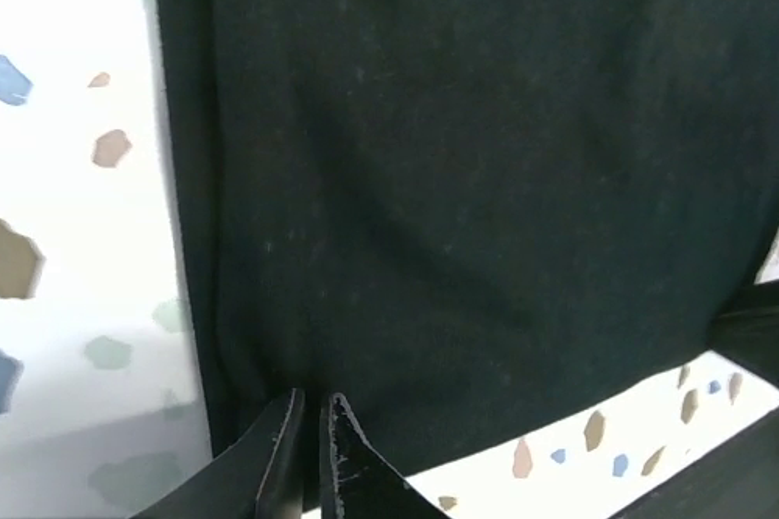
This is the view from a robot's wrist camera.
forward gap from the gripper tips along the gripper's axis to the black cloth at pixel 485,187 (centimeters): 5.8
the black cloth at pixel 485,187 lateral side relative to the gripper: right
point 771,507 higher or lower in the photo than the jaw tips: lower
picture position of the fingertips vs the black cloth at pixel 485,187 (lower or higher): lower
